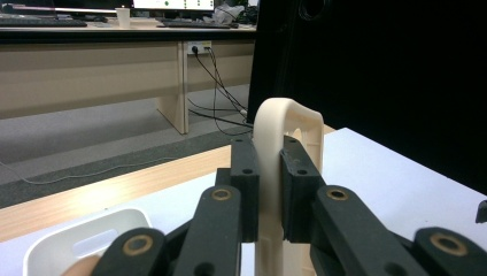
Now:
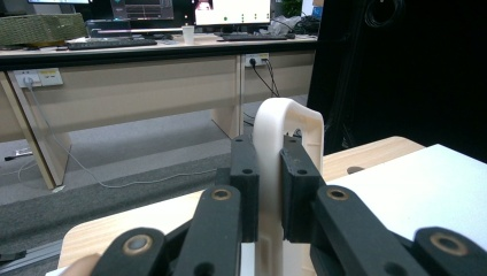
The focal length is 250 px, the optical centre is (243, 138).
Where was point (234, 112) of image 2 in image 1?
[178, 101]
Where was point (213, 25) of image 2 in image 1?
[153, 10]
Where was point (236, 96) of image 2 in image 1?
[179, 84]
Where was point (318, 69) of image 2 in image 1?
[258, 59]
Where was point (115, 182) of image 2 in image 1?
[43, 177]
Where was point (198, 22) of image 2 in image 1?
[136, 5]
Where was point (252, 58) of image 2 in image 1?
[194, 45]
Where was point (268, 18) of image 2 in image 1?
[211, 6]
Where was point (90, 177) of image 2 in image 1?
[11, 174]
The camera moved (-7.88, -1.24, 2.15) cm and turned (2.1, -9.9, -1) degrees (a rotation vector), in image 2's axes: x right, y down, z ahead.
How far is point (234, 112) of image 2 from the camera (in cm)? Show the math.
Same point in image 1: (178, 101)
Lens distortion: small
With the camera's turn undone = (178, 101) rotated by (-2.1, 9.9, 1) degrees = (223, 111)
Shift in x = 223 - 234 = -11 px
Pixels from centre = 223 - 243 = -20 px
Depth = (focal length * move right - pixels from centre * move ahead) / shift = (250 * (-7.88) - (-20) * 2.15) / (-11) = (-1970 - (-43)) / (-11) = -1927 / (-11) = 175.2 cm
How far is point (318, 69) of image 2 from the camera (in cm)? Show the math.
Same point in image 1: (258, 59)
Lens distortion: small
With the camera's turn undone = (258, 59) rotated by (-2.1, 9.9, 1) degrees = (303, 68)
Shift in x = 303 - 318 = -15 px
Pixels from centre = 303 - 243 = 60 px
Depth = (focal length * move right - pixels from centre * move ahead) / shift = (250 * (-7.88) - 60 * 2.15) / (-15) = (-1970 - 129) / (-15) = -2099 / (-15) = 139.9 cm
